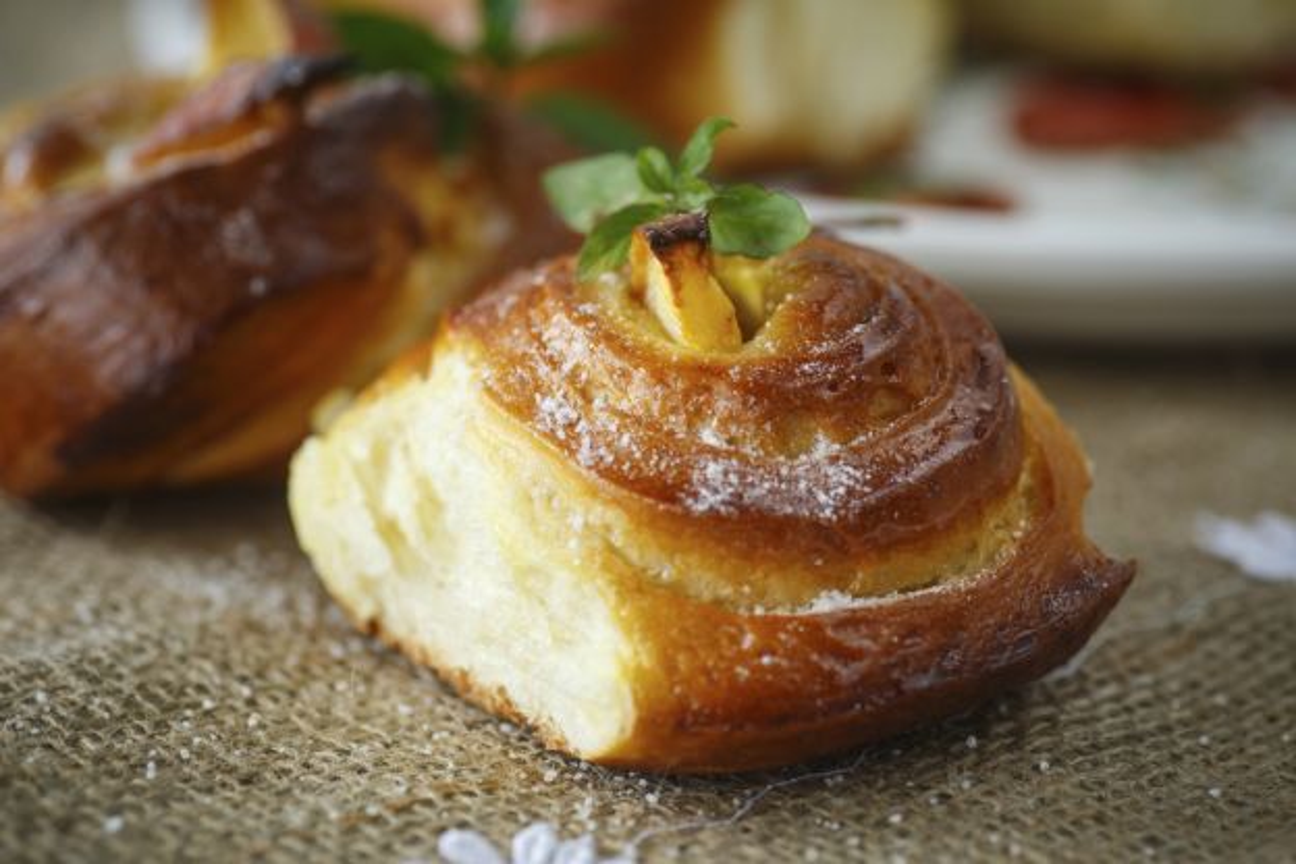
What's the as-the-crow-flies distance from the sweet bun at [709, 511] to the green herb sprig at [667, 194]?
~4.1cm
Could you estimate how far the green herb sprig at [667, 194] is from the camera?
~26.8cm
